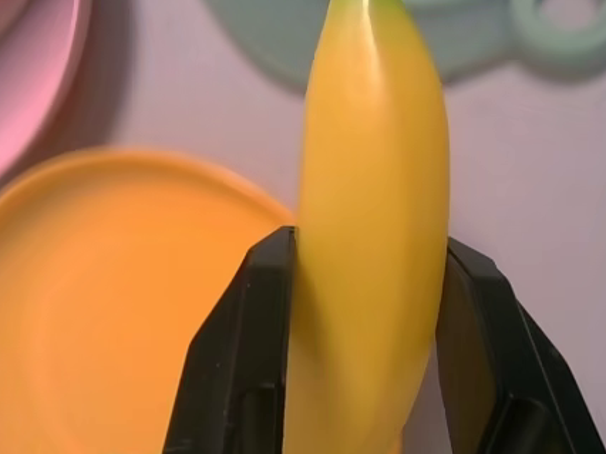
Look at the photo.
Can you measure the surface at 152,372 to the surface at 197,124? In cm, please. Around 9.8 cm.
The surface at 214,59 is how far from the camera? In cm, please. Around 19.7 cm.
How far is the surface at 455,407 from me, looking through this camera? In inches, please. Around 3.9 in.
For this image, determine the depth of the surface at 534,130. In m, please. Around 0.169 m.
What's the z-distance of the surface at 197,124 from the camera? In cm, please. Around 20.3 cm.
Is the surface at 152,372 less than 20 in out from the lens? Yes.
